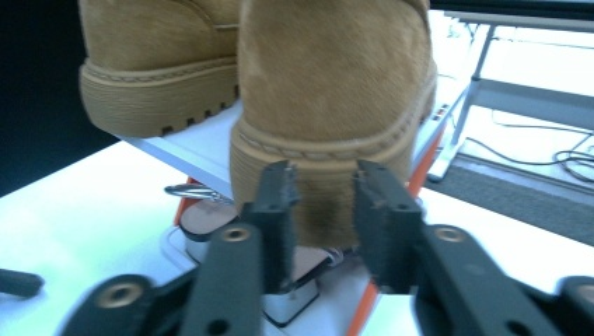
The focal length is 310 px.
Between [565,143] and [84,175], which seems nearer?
[84,175]

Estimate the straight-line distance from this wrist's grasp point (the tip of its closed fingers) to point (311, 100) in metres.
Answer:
0.042

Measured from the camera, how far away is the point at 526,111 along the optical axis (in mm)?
1408

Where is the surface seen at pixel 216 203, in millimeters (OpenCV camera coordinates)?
(-86, 39, 328)

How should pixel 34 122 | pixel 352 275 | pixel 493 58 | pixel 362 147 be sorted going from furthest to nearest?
pixel 493 58 > pixel 34 122 > pixel 352 275 > pixel 362 147

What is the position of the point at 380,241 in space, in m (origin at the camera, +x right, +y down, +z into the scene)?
(0.022, 0.019, 0.078)

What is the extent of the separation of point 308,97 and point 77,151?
119.7cm

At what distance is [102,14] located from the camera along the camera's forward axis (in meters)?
0.184

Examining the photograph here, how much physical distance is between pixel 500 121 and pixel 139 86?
2.177 metres

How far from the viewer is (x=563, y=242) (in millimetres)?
360

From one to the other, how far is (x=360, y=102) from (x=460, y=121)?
168.1 centimetres

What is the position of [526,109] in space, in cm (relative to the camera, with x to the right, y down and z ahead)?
(106.9, -26.8, 140.6)

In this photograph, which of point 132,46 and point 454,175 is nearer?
point 132,46

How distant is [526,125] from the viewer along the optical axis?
183.1 cm

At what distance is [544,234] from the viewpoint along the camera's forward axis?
373mm

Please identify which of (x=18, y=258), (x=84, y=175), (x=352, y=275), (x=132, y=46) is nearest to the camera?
(x=132, y=46)

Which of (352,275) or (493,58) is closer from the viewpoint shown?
(352,275)

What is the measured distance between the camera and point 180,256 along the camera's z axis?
33.1cm

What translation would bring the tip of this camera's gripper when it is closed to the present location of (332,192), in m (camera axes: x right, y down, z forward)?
(0.006, 0.004, 0.012)

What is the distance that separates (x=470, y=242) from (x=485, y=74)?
1728 mm

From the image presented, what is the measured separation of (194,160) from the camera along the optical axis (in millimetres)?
195

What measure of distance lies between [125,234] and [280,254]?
36.3cm

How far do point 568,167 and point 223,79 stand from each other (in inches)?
74.34

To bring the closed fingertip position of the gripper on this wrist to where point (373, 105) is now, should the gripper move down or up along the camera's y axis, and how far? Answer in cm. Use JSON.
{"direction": "up", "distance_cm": 3.4}

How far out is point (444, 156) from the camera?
5.112 feet

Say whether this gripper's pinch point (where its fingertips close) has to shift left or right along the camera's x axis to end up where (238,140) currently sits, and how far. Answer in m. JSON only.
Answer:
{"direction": "left", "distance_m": 0.036}

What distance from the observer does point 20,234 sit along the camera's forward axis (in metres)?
0.376
